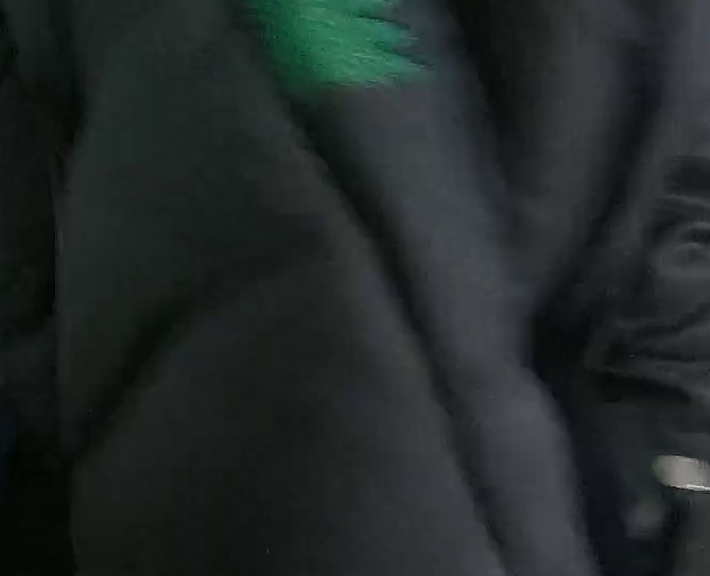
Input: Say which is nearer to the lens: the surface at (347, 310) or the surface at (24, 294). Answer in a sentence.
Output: Of the two, the surface at (347, 310) and the surface at (24, 294), the one nearest the camera is the surface at (347, 310).
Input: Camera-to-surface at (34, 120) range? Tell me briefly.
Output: The surface at (34, 120) sits 8.8 centimetres from the camera.
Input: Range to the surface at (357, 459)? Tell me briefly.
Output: The surface at (357, 459) is at a depth of 6.3 centimetres.
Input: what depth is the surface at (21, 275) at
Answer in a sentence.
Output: From where the picture was taken, the surface at (21, 275) is about 8.8 centimetres away.
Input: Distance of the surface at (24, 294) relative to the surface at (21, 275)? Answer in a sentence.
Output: The distance of the surface at (21, 275) from the surface at (24, 294) is about 0.3 centimetres.
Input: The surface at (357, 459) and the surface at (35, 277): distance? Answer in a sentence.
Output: The distance from the surface at (357, 459) to the surface at (35, 277) is 5.6 centimetres.
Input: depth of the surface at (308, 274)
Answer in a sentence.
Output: From the lens, the surface at (308, 274) is about 6.8 centimetres away.
